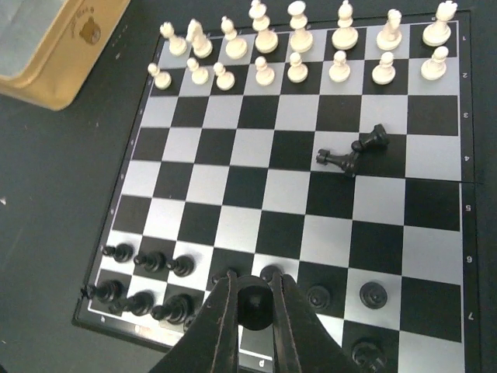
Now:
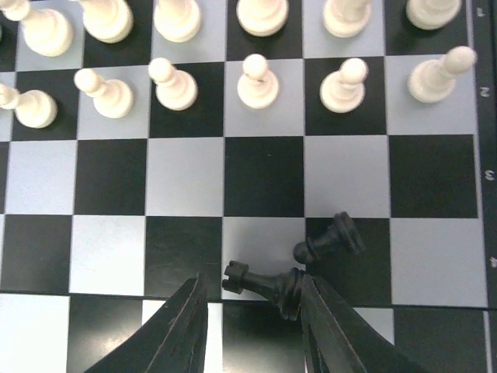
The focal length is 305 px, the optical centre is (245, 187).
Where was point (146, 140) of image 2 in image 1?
[279, 96]
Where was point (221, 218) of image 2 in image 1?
[314, 132]
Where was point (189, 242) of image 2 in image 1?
[296, 142]
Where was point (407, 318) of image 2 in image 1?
[413, 184]
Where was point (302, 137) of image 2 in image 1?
[360, 95]
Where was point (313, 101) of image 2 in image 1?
[368, 79]
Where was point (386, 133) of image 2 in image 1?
[407, 94]
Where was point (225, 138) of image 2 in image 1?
[320, 95]
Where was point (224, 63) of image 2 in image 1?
[322, 62]
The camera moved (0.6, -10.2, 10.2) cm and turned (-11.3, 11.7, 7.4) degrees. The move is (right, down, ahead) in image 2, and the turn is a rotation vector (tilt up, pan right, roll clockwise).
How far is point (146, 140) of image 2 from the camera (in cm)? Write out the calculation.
Same point in image 1: (279, 96)
Lens distortion: small
Corrected for the turn = (279, 96) rotated by (11.3, -11.7, -7.4) degrees = (199, 25)
Disparity in y = 25 - 140 = -115 px
Pixels from centre = 25 - 187 = -162 px
Depth = (focal length × move down - pixels from centre × move ahead) / disparity = (305 × (-10.2) - (-162) × 10.2) / (-115) = (-3111 - (-1652.4)) / (-115) = -1458.6 / (-115) = 12.7 cm
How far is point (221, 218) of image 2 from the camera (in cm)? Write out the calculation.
Same point in image 1: (314, 132)
Lens distortion: small
Corrected for the turn = (314, 132) rotated by (11.3, -11.7, -7.4) degrees = (241, 64)
Disparity in y = 64 - 218 = -154 px
Pixels from centre = 64 - 187 = -123 px
Depth = (focal length × move down - pixels from centre × move ahead) / disparity = (305 × (-10.2) - (-123) × 10.2) / (-154) = (-3111 - (-1254.6)) / (-154) = -1856.4 / (-154) = 12.1 cm
